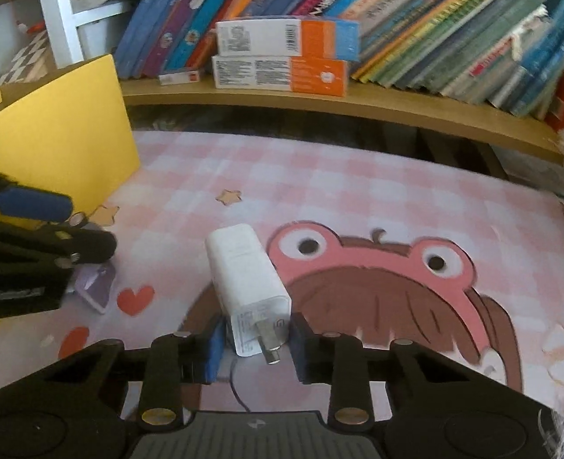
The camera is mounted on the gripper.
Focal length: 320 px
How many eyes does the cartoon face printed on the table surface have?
Two eyes
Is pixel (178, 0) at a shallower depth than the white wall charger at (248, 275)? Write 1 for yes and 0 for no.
0
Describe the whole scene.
A white block-shaped object with a small metal piece at its near end sits on a pale pink surface printed with a large cartoon face, hearts and stars, with black gripper parts around it. Behind it, a shelf holds a row of colorful books and some small orange and white boxes. Part of a yellow object stands at the left.
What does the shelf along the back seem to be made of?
Wood
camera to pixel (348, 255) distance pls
20.9 centimeters
